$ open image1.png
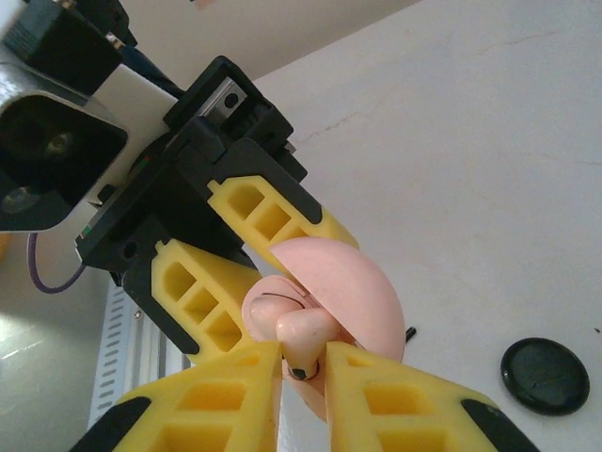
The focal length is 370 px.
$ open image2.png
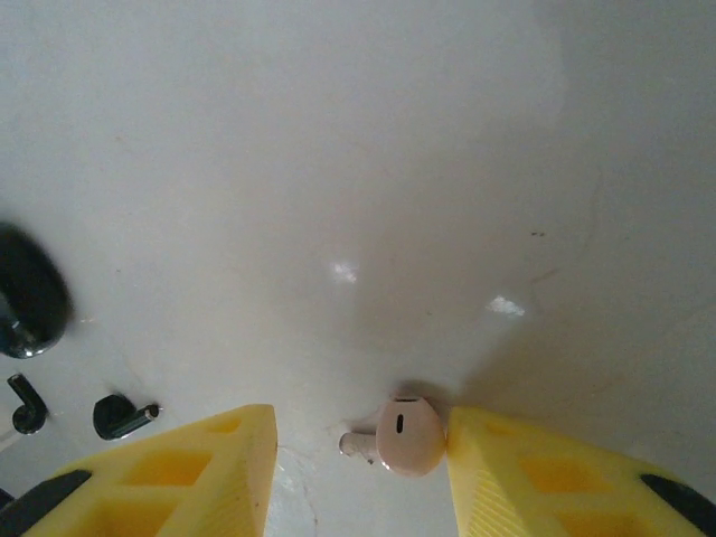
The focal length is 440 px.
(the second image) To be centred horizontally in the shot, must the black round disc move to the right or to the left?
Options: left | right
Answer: right
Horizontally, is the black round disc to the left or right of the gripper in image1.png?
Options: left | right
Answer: right
